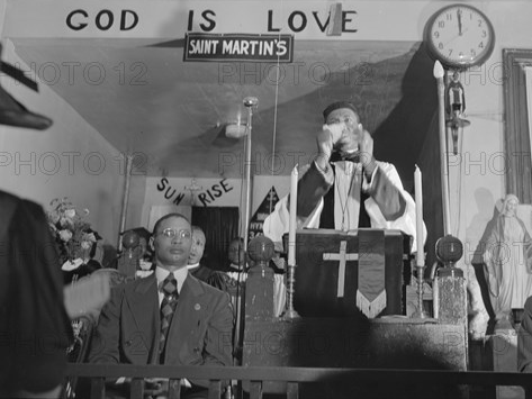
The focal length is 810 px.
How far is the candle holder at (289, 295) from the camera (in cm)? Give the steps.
Edge pixels: (287, 264), (291, 319)
Real span ≈ 24.4 cm
Span in the image = √((291 − 287)² + (319 − 264)²) = 55 px
Distance from the camera = focal length × real span / span in the image = 810 × 24.4 / 55 = 359.3 cm
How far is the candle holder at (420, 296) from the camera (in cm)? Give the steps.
Edge pixels: (422, 266), (418, 319)
Real span ≈ 24.6 cm
Span in the image = √((422 − 418)² + (319 − 266)²) = 53 px
Distance from the camera = focal length × real span / span in the image = 810 × 24.6 / 53 = 376.0 cm
